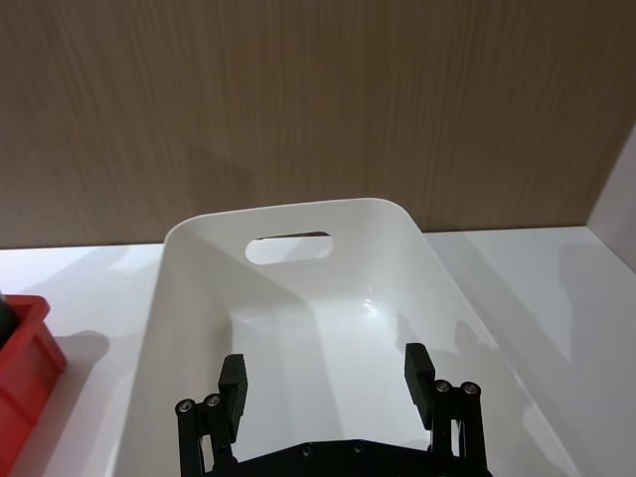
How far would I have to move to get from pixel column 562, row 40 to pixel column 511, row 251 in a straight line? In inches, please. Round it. It comes to 9in.
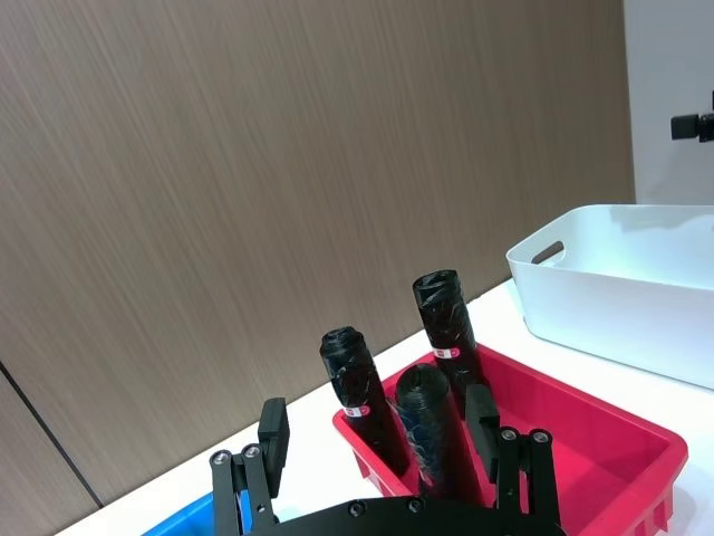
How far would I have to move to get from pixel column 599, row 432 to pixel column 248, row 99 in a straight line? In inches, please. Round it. It comes to 19in.
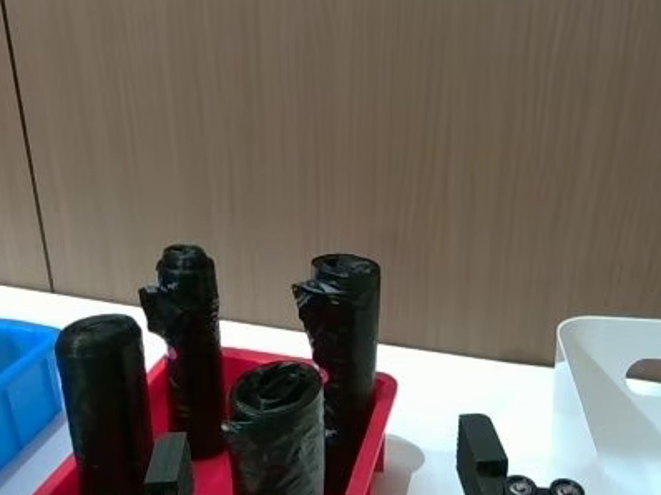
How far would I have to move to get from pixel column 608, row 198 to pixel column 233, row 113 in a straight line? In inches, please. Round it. It comes to 13in.
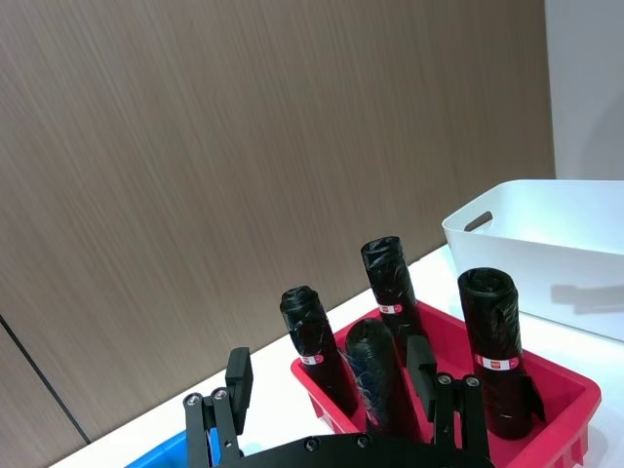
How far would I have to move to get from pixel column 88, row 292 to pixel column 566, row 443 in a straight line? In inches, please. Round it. It comes to 20in.
